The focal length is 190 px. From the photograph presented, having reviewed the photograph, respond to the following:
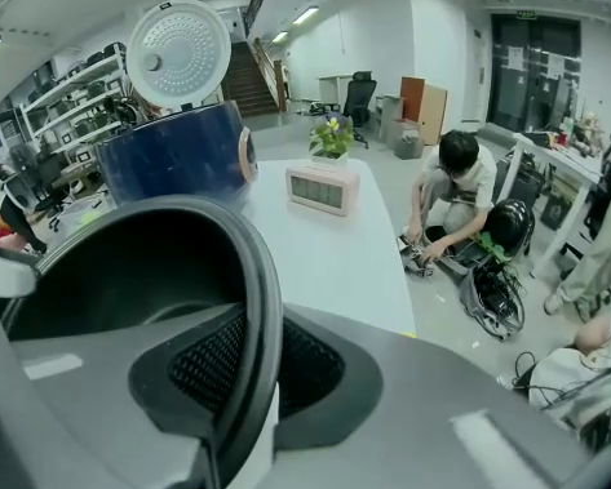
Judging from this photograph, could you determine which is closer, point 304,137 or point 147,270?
point 147,270

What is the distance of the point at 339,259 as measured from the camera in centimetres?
27.6

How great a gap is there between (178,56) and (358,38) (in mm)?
4121

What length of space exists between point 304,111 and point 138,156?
4.593 meters

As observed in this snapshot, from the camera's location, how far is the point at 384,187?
6.134 feet

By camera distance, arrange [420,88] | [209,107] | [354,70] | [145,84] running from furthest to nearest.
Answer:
[354,70], [420,88], [145,84], [209,107]

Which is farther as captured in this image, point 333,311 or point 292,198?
point 292,198

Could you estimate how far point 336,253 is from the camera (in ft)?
0.931

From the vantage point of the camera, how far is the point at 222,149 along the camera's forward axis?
0.250 m

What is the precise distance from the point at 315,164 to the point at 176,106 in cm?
36.2

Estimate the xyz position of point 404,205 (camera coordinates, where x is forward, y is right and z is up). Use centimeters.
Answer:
(166.1, 88.5, 31.4)

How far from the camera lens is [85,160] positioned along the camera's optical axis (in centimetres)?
159.0

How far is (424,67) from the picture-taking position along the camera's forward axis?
6.611 feet

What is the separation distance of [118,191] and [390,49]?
3.828 metres

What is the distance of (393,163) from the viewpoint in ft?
7.384

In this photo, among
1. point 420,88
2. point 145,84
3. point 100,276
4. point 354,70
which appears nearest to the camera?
point 100,276

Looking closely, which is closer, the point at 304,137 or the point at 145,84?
the point at 145,84

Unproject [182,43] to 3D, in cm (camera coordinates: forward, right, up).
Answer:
(23.7, -25.8, 45.1)

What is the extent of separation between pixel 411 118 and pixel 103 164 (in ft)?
11.274

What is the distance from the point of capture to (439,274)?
42.57 inches

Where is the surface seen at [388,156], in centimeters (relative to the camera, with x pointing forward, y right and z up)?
(239.4, 113.7, 111.5)

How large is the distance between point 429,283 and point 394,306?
103.0 centimetres

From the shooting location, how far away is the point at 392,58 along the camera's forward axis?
217.0 cm
